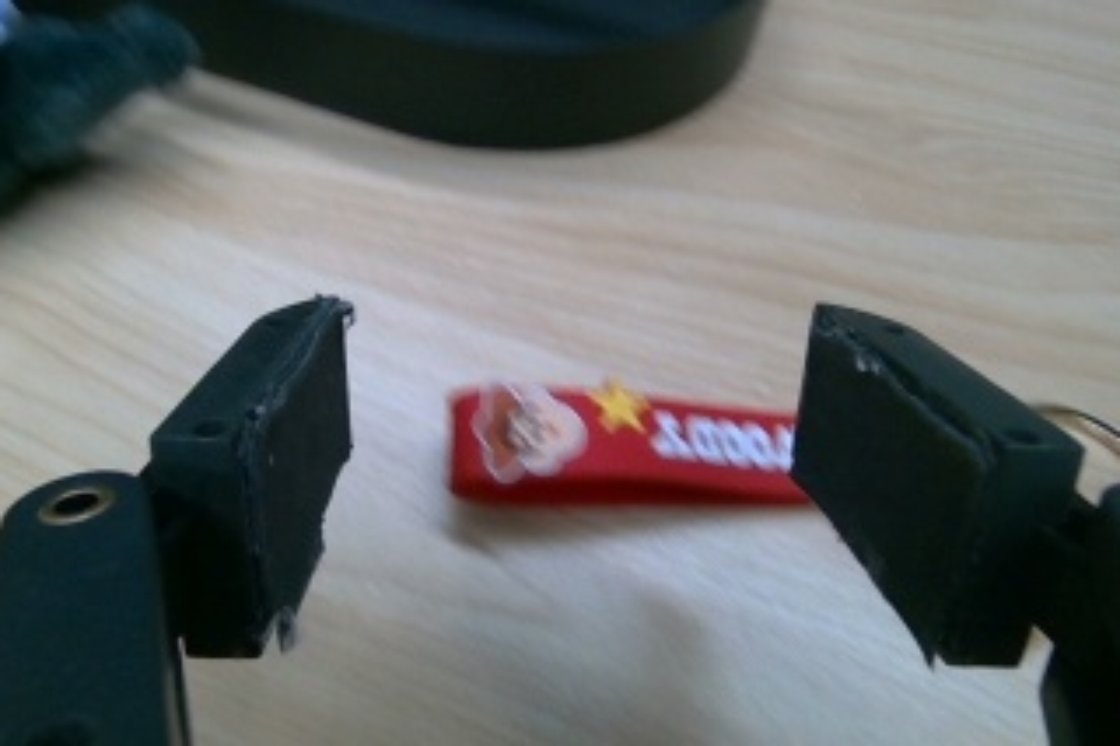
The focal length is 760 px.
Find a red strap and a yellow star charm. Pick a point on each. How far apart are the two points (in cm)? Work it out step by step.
Red strap: pixel (554, 446), depth ≈ 12.4 cm
Yellow star charm: pixel (621, 404), depth ≈ 13.1 cm
Difference across the image ≈ 1.3 cm
Depth difference = 13.1 - 12.4 = 0.7 cm
Straight-line distance = √(difference across the image² + depth difference²) = √(1.3² + 0.7²) = 1.5 cm
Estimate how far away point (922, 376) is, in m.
0.077
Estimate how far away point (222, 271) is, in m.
0.162
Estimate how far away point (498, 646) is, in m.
0.119
